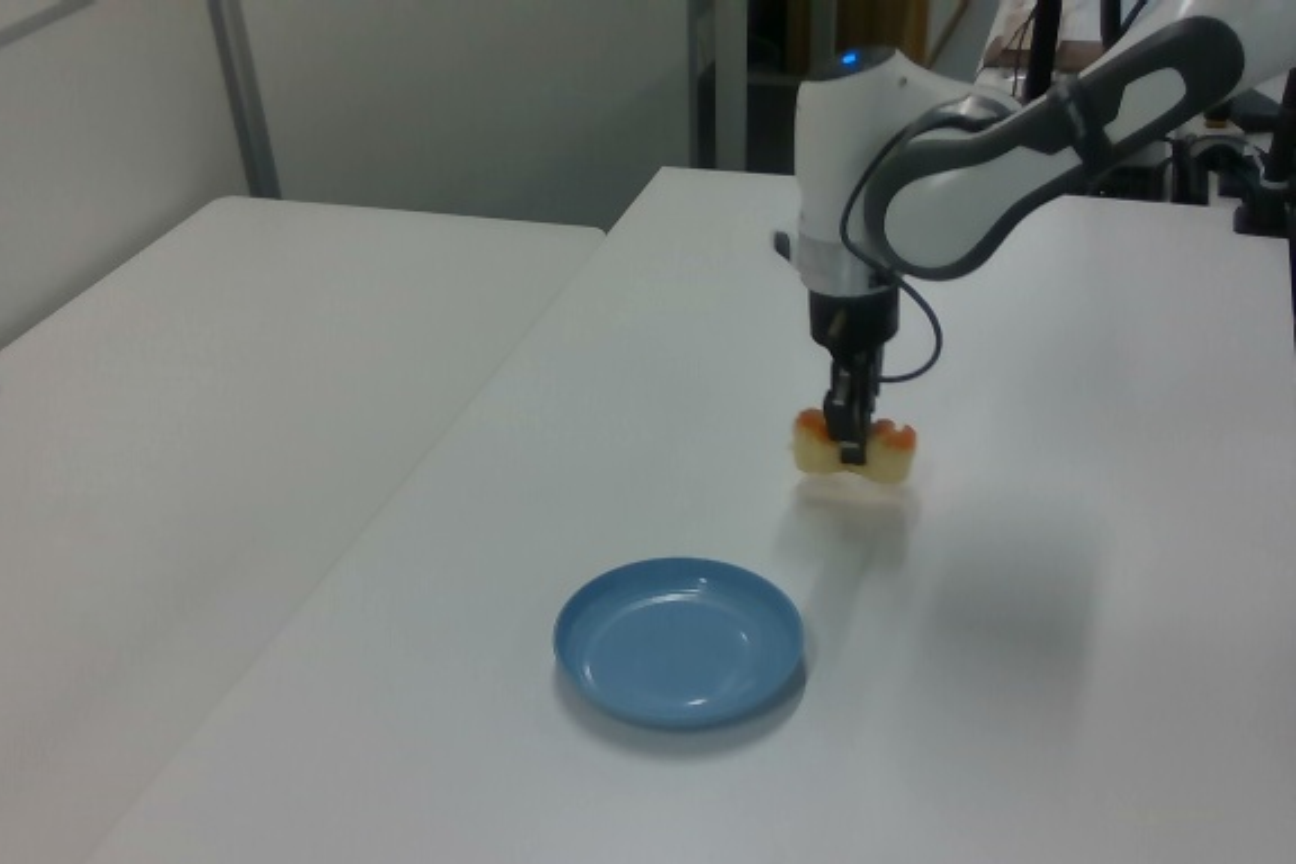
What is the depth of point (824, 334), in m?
1.15
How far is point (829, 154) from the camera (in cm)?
104.2
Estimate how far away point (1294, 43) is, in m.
0.86
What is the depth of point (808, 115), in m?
1.04
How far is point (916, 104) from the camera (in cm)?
102.1
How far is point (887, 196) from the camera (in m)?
0.96
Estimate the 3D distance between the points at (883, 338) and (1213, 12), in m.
0.36
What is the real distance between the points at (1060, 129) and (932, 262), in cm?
12.0
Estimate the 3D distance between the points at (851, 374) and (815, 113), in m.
0.22
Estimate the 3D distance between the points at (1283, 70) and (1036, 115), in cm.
15.6
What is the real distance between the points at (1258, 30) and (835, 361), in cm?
39.9
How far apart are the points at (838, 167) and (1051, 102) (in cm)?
18.3
